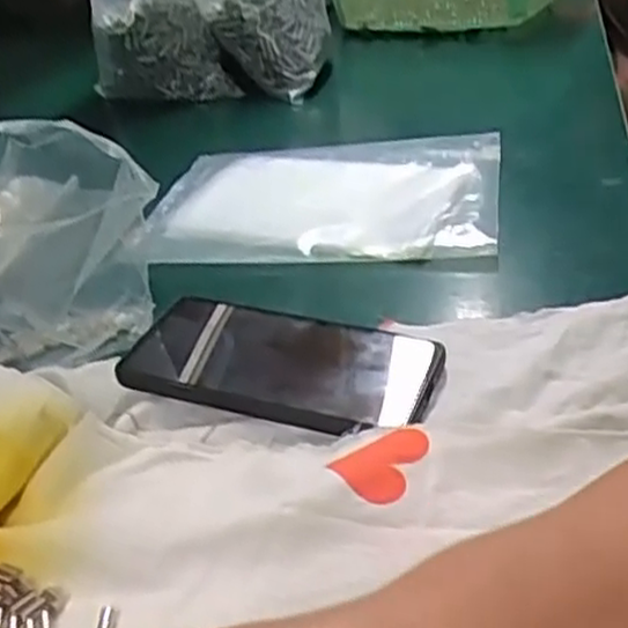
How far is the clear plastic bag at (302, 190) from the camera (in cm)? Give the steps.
Endpoints: (147, 219), (498, 196)
Physical span ~ 26.2 cm
Span in the image = sqrt((498 - 147)**2 + (219 - 196)**2) = 352 px
Focal length ~ 850 px
Depth = focal length * physical span / span in the image = 850 * 26.2 / 352 = 63.3 cm
